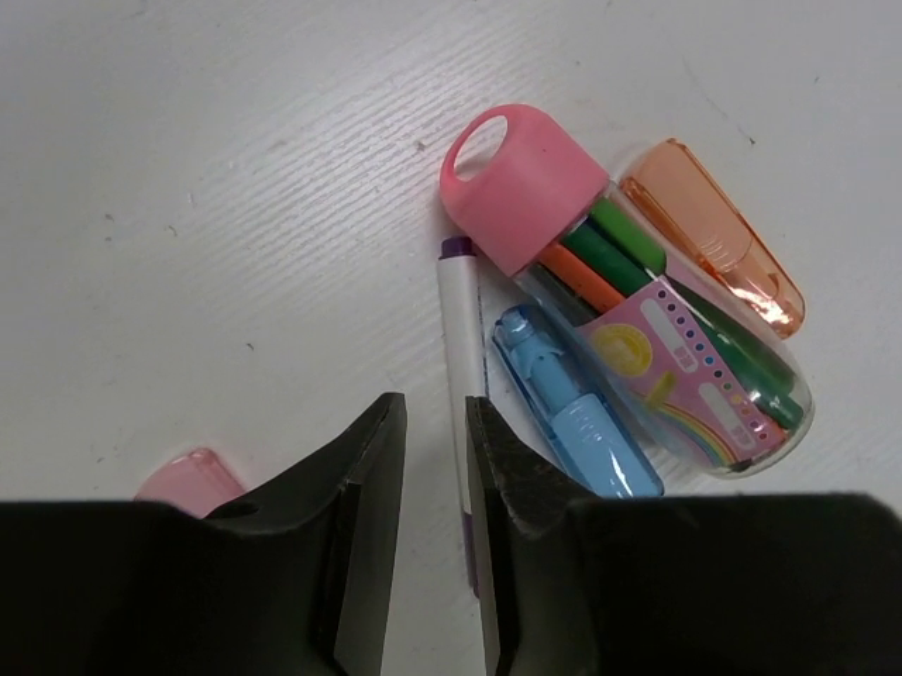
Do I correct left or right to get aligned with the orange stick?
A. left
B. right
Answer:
B
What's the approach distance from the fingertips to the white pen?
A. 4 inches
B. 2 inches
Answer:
B
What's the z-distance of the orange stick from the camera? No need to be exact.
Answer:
6 inches.
